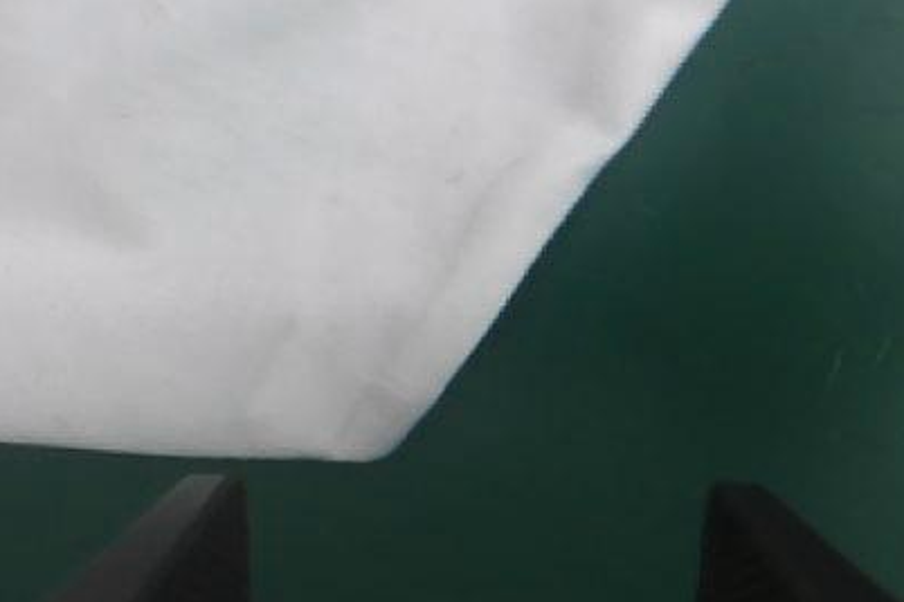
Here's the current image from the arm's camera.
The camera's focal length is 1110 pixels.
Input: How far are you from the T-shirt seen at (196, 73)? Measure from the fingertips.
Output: The gap is 9.5 cm.
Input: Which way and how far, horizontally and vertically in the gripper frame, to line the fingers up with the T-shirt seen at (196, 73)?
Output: It's 4.4 cm to the left and 3.9 cm up.
